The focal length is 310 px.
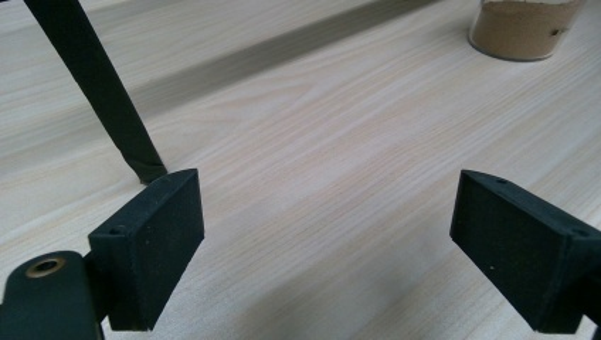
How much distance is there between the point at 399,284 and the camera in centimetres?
12.3

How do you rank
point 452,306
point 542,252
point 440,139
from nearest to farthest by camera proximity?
1. point 542,252
2. point 452,306
3. point 440,139

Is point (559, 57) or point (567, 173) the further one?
point (559, 57)

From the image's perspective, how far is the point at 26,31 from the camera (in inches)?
12.55

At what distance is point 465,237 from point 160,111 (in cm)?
19.8

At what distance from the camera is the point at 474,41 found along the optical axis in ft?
0.814

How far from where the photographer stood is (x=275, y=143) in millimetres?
180

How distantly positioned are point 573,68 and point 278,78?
212 mm

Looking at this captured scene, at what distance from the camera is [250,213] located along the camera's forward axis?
15.0cm

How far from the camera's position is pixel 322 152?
0.173 meters

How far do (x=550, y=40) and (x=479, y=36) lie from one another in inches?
1.82

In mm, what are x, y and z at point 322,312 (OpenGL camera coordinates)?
(8, -54, -117)

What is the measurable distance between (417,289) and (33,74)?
0.330 m

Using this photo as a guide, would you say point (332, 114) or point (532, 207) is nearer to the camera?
point (532, 207)

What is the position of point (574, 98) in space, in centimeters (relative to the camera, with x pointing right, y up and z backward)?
(17.2, 4.5, -19.2)

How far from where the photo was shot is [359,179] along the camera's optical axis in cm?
15.9

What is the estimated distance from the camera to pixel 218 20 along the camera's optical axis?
0.316 metres
